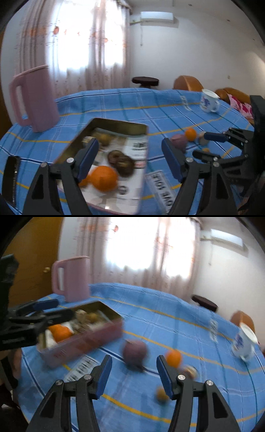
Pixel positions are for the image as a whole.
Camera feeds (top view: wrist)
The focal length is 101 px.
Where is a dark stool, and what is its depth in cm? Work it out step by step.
Pixel: (145, 81)
Endpoints: (131, 80), (159, 84)
Size in pixels = √((159 - 131)² + (84 - 80)²) = 28 px
Actual size ≈ 59.3 cm
Depth = focal length · actual size / size in pixels = 101 · 59.3 / 28 = 213.9 cm
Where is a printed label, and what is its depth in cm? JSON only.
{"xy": [161, 190], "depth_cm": 13.3}
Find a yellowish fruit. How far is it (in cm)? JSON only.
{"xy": [104, 138], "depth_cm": 22.8}
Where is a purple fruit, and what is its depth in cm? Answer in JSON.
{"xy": [178, 142], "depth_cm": 18.6}
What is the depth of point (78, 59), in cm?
99.1
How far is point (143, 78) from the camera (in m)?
2.217
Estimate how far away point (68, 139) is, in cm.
23.5
